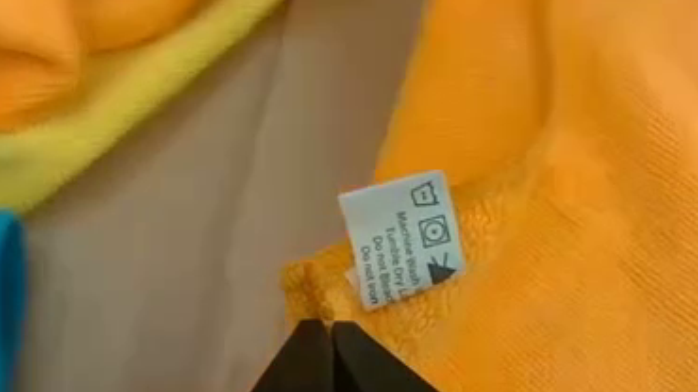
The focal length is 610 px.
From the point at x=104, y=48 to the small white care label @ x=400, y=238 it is 4.4 inches.
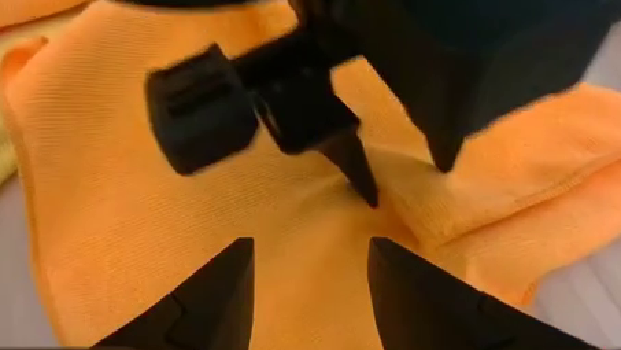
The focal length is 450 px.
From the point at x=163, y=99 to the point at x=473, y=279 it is 6.5 inches.
